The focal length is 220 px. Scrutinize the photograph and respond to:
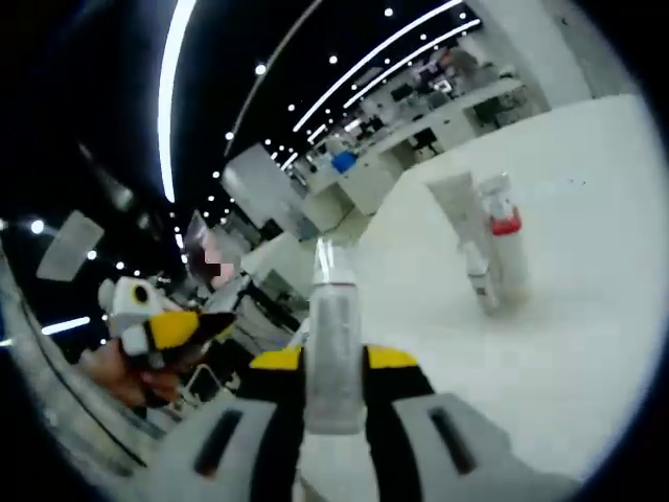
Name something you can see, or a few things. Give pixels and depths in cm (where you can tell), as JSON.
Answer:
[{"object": "group", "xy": [489, 251], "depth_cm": 19.7}, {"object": "clear slim bottle", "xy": [335, 314]}]

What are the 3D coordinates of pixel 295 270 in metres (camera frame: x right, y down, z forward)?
(-0.384, 0.204, 2.090)

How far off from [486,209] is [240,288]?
1.867 feet

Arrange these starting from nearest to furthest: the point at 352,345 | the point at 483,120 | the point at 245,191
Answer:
1. the point at 352,345
2. the point at 483,120
3. the point at 245,191

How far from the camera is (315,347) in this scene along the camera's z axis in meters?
0.10

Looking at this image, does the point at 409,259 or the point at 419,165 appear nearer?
the point at 409,259

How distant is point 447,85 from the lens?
118.37 inches

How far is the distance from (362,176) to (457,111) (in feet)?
4.82

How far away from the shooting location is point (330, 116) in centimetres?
520.5

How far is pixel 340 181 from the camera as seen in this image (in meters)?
2.96

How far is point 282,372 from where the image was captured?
0.08m

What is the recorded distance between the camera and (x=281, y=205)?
14.783 feet

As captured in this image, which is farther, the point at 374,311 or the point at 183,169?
the point at 183,169

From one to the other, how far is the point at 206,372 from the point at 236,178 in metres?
4.00

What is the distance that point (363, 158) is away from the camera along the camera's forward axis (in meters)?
2.87

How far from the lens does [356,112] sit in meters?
5.25

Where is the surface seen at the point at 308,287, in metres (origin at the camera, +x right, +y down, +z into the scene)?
(-0.262, 0.379, 2.164)

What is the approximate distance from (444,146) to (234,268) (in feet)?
7.13
